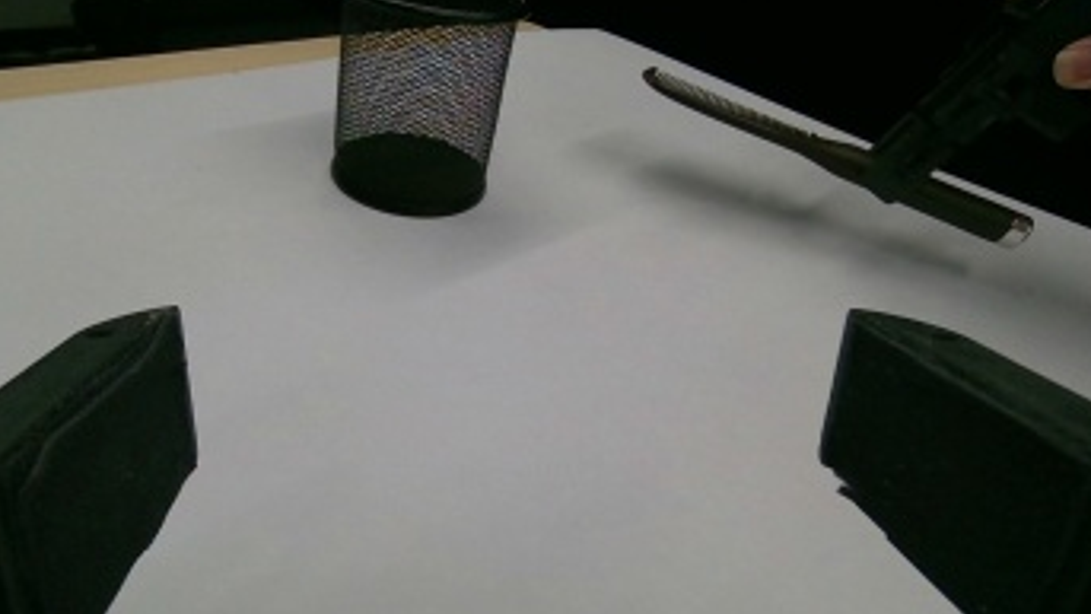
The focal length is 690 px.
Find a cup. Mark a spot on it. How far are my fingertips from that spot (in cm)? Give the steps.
Where the fingertips would meet: pixel (526, 376), depth ~ 11.2 cm
Cup: pixel (434, 11), depth ~ 28.0 cm
Ahead = object depth - fingertip depth = 28.0 - 11.2 = 16.8 cm
Right of the fingertips ~ -2.2 cm
Down from the fingertips ~ -13.9 cm
Distance = sqrt(ahead**2 + right**2 + down**2) = sqrt(16.8**2 + (-2.2)**2 + (-13.9)**2) = 21.9 cm
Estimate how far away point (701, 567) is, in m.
0.21
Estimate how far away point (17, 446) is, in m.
0.06
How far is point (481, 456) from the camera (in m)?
0.23
